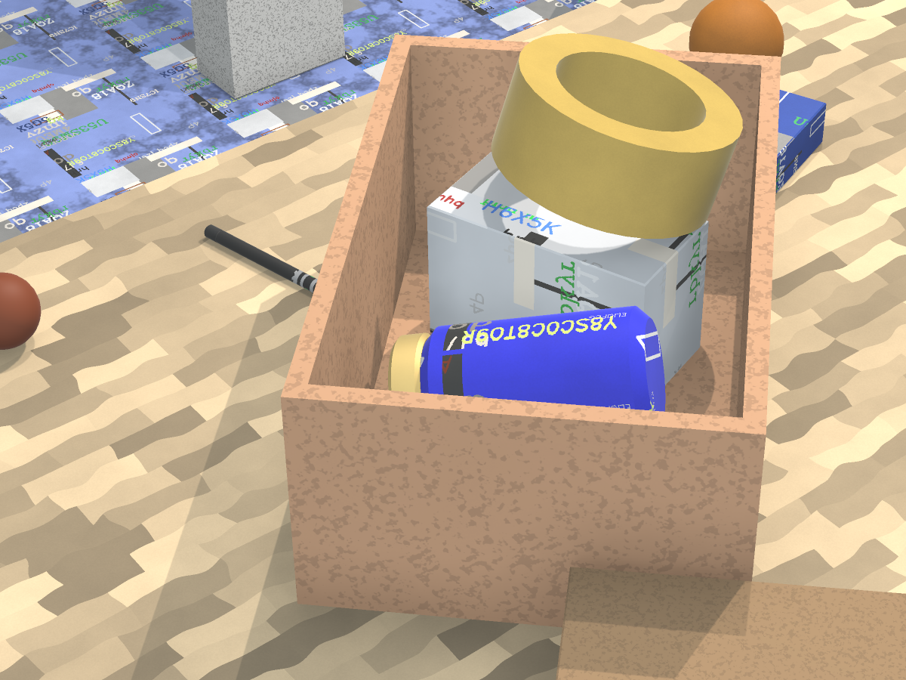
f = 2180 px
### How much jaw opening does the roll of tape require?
~110 millimetres

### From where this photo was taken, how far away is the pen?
~1178 millimetres

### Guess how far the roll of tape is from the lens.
~1008 millimetres

